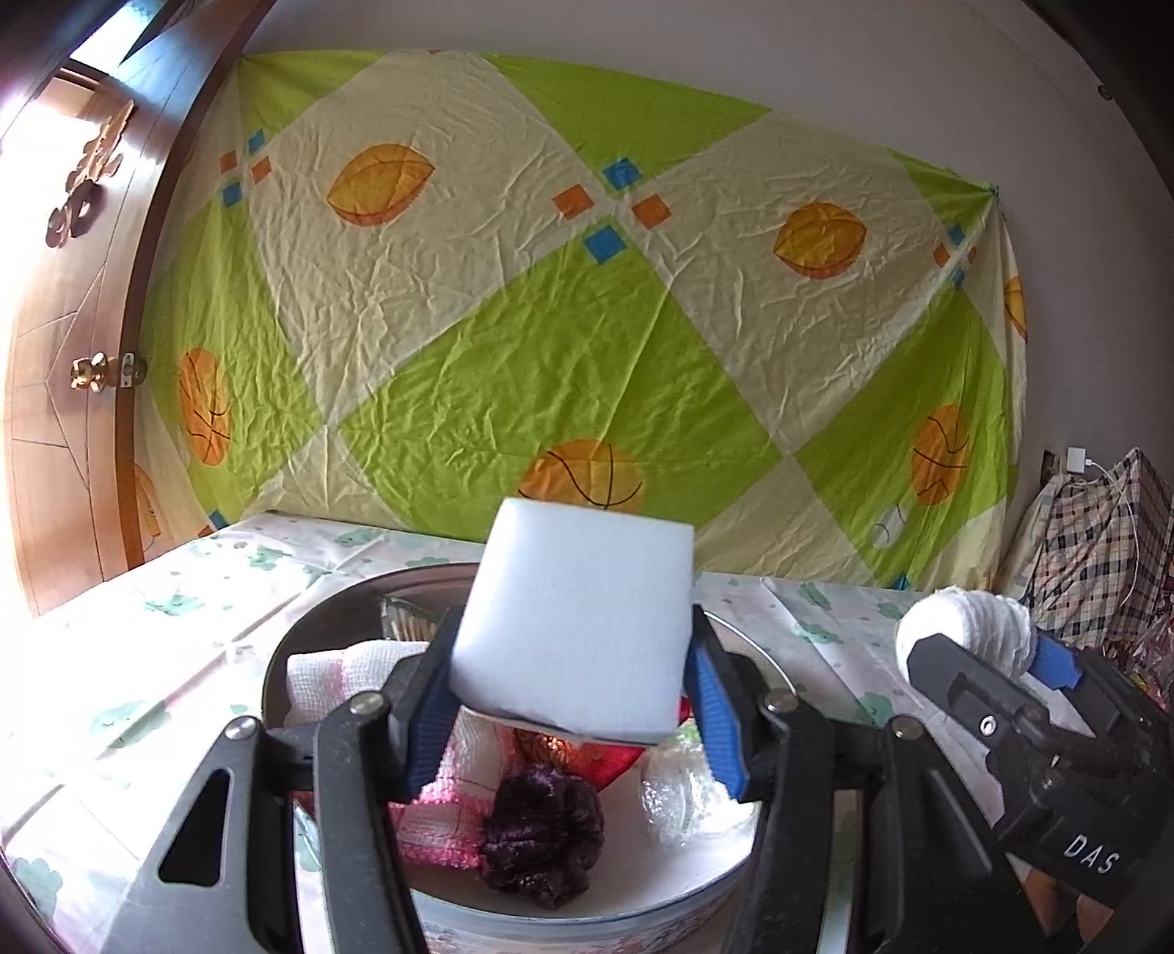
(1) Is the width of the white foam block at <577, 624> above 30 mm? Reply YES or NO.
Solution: YES
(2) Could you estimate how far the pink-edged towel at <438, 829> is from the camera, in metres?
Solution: about 0.128 m
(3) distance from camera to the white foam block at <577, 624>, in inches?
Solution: about 3.9 in
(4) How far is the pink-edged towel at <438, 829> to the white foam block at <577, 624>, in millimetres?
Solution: about 110 mm
